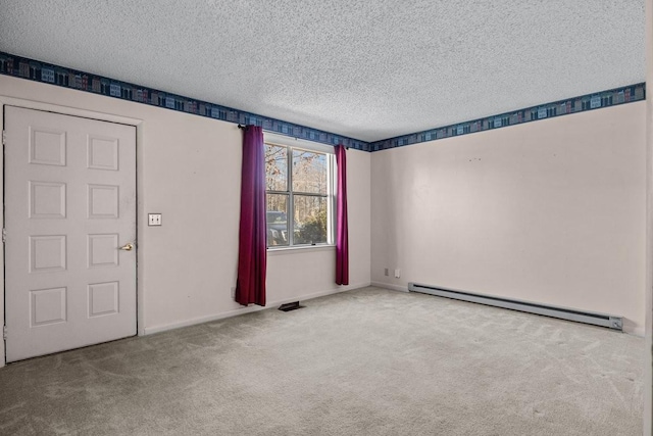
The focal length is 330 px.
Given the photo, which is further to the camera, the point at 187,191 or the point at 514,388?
the point at 187,191

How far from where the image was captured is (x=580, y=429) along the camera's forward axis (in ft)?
6.29

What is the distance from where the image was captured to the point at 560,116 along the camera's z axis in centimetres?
397

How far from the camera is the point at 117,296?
3.38 meters

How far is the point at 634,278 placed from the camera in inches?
138

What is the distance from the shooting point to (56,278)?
3.03m

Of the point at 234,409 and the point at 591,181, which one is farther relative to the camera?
the point at 591,181

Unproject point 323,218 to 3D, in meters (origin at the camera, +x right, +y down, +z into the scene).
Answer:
(-0.04, 0.00, 5.63)

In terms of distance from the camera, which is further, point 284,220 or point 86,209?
point 284,220

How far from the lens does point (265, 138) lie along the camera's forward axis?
4664 millimetres

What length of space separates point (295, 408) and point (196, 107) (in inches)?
134

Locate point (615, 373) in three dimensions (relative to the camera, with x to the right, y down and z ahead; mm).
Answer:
(2281, 1223, 2584)

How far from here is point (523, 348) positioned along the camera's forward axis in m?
3.09

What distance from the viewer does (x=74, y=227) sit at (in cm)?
313

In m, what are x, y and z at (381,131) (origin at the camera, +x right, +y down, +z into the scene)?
(0.89, -1.41, 5.31)

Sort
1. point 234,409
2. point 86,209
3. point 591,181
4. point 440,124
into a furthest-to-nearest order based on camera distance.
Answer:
point 440,124, point 591,181, point 86,209, point 234,409

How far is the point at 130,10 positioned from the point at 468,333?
410 centimetres

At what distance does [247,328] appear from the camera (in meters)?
3.73

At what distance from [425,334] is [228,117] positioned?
3.50 m

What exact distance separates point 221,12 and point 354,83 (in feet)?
5.04

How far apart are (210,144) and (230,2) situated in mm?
2114

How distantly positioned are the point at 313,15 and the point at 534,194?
352 centimetres

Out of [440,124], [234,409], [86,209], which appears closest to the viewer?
[234,409]
